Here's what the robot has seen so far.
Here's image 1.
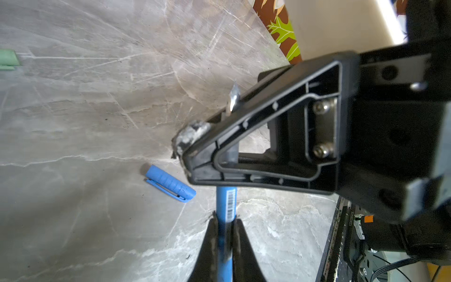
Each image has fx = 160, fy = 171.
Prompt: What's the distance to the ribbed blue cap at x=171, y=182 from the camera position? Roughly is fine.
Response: It's about 17 cm away.

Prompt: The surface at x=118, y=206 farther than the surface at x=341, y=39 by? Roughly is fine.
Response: About 7 cm.

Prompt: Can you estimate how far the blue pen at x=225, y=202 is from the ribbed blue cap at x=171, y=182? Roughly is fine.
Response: About 10 cm.

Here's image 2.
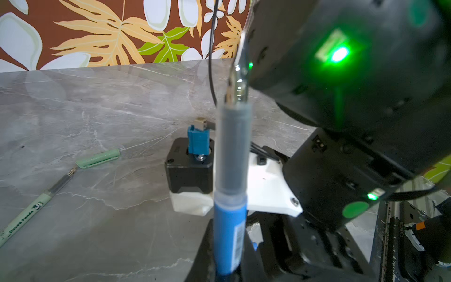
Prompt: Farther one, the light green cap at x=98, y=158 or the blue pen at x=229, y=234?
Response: The light green cap.

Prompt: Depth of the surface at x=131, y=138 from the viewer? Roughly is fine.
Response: The depth is 31 cm.

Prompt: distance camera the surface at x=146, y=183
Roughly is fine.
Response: 26 cm, roughly.

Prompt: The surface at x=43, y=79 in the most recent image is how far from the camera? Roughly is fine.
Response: It's 35 cm away.

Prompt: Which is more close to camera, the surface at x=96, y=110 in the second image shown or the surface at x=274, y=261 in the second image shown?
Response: I'd say the surface at x=274, y=261 in the second image shown.

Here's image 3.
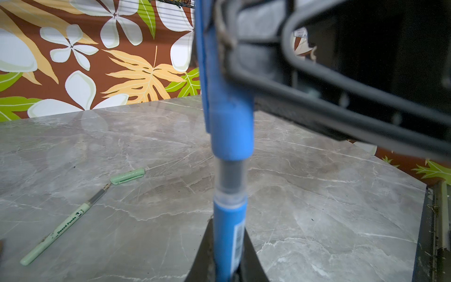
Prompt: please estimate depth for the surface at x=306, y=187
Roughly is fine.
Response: Approximately 36 cm.

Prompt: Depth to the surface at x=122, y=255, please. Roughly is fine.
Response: That's 22 cm.

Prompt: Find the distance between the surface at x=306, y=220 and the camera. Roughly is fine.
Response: 30 cm, roughly.

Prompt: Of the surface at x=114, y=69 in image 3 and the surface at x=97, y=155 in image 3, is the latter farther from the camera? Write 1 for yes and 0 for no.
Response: 0

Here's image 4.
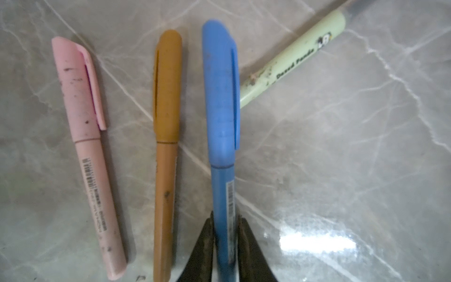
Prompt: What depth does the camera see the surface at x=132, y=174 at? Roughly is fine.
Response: The camera is 10 cm from the surface at x=132, y=174.

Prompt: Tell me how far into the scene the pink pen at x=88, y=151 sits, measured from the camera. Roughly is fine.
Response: Maybe 9 cm.

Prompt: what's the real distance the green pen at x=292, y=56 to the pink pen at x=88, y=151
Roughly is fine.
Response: roughly 13 cm

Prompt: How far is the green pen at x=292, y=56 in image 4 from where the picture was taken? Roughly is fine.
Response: Estimated at 9 cm.

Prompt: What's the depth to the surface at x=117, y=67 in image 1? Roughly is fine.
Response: Maybe 20 cm.

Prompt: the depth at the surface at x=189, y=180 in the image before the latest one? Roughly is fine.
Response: I'd say 33 cm.

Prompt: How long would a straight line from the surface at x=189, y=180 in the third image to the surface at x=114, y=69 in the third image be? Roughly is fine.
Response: Best guess: 39 cm.

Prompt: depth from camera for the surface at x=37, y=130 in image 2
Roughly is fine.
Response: It's roughly 27 cm from the lens.

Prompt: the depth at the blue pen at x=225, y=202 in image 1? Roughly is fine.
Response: 9 cm from the camera.

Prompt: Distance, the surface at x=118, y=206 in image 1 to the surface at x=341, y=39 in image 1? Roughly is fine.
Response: approx 21 cm

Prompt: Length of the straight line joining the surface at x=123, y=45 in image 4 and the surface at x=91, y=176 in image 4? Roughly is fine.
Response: It's about 8 cm.

